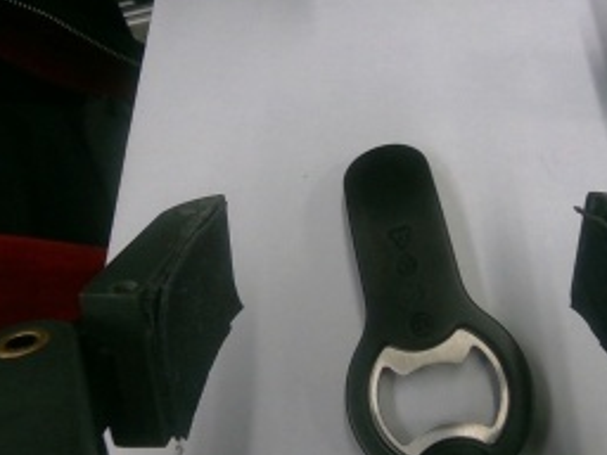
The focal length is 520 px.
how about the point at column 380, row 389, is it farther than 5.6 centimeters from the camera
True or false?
true

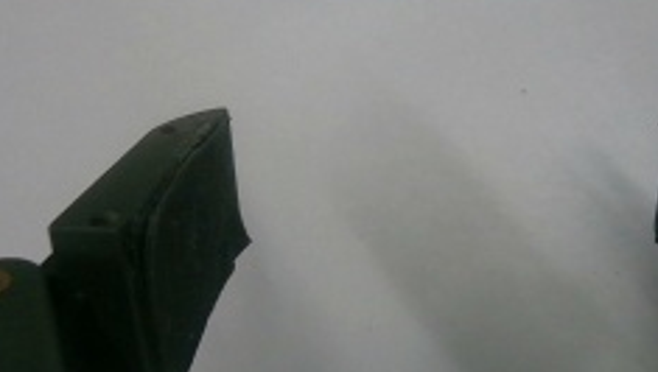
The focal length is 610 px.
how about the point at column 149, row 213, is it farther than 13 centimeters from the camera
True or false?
false

